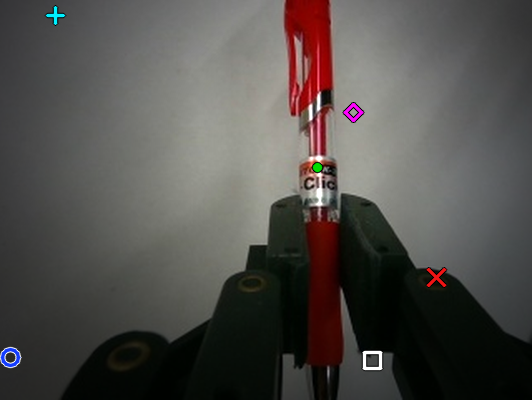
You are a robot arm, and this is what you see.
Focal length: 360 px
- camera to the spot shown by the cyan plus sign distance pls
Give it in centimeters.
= 16.0
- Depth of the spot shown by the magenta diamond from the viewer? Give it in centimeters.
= 16.4
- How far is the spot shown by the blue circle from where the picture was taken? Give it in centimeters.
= 12.4
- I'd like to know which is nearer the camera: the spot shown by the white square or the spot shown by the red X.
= spot shown by the red X
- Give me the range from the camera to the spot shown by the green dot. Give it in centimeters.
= 9.1
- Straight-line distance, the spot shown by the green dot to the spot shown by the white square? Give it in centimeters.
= 8.6
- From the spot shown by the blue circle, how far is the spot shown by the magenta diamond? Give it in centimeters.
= 16.0
